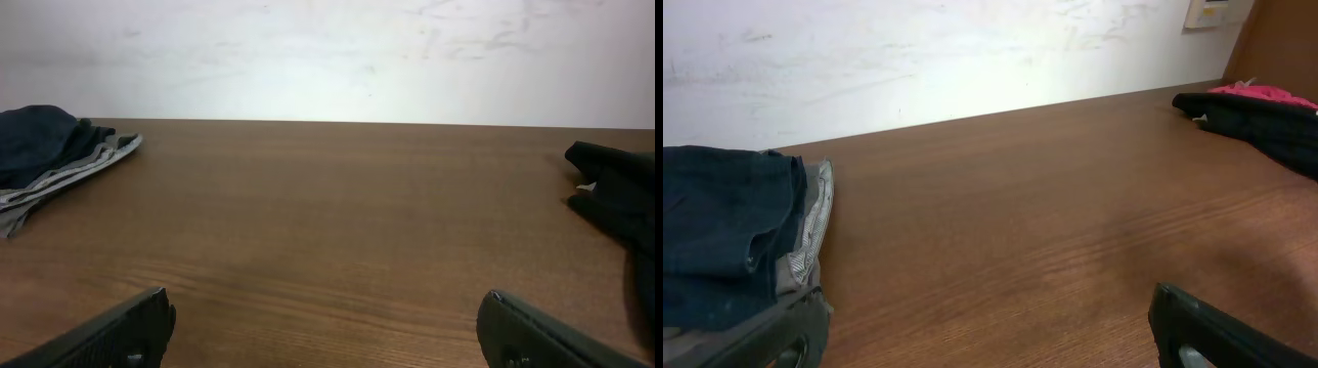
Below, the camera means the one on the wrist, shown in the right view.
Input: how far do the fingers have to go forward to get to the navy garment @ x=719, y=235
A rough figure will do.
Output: Approximately 14 centimetres.
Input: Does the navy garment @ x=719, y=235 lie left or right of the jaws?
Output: Left, I think.
